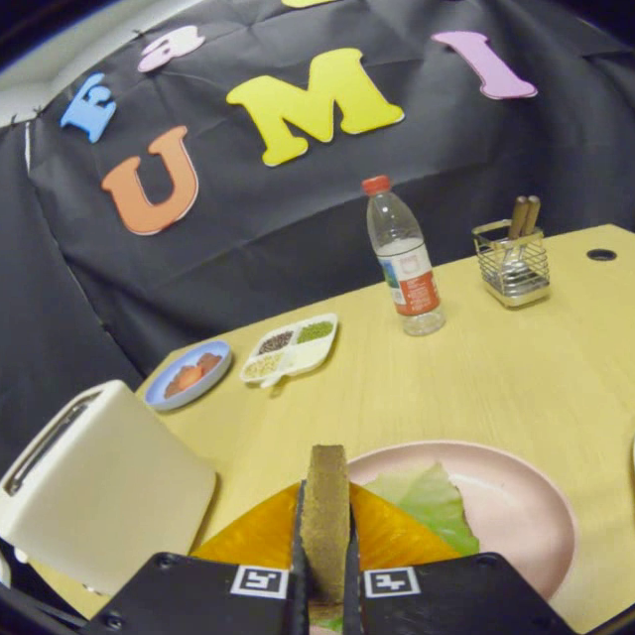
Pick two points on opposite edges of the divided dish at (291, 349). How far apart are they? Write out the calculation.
True size: about 16.6 cm
Opposite edges: (243, 370), (338, 332)
Apparent size = sqrt((338 - 243)^2 + (370 - 332)^2) = 102 px
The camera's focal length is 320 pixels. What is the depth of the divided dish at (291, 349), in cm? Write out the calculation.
Distance = focal length * true size / apparent size = 320 * 16.6 / 102 = 52.1 cm
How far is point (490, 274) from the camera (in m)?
0.42
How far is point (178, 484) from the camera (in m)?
0.23
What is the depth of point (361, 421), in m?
0.32
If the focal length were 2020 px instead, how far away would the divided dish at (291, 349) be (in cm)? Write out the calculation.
Distance = focal length * true size / apparent size = 2020 * 16.6 / 102 = 328.7 cm
